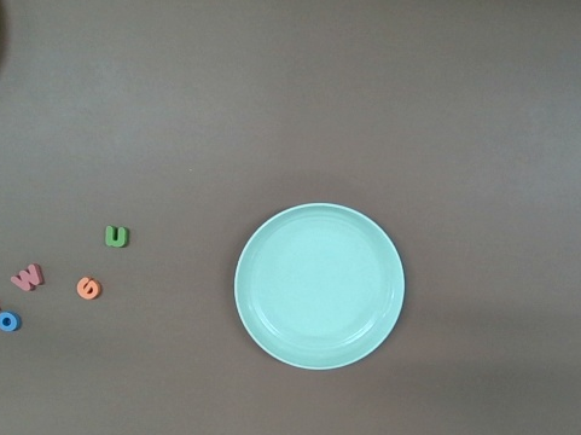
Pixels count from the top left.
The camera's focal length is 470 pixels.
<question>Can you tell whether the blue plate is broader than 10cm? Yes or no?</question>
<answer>yes</answer>
